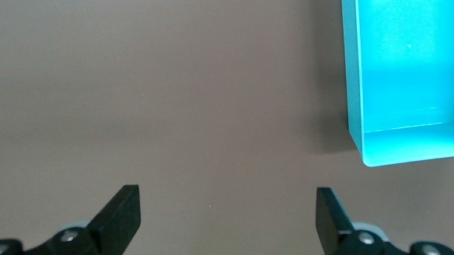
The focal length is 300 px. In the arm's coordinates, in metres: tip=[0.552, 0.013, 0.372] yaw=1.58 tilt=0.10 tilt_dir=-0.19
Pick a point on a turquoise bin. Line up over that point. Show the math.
Turquoise bin: at (352, 60)
Going straight down, the gripper lands at: (246, 72)
Gap right in the image ~ 0.166 m
Gap up in the image ~ 0.027 m
Image right, in the arm's axes = (cos(yaw), sin(yaw)) = (cos(1.58), sin(1.58)) = (-0.009, 1.000)
Image up, in the arm's axes = (-sin(yaw), cos(yaw)) = (-1.000, -0.009)
Move = gap right * image right + gap up * image up = 0.166 * (-0.009, 1.000) + 0.027 * (-1.000, -0.009) = (-0.028, 0.166) m
New position = tip + move = (0.552, 0.013) + (-0.028, 0.166) = (0.524, 0.179) m
Length of the move = sqrt((-0.028)**2 + 0.166**2) = 0.168 m
Already lined up (within 0.02 m)? 0.168 >= 0.02, so no
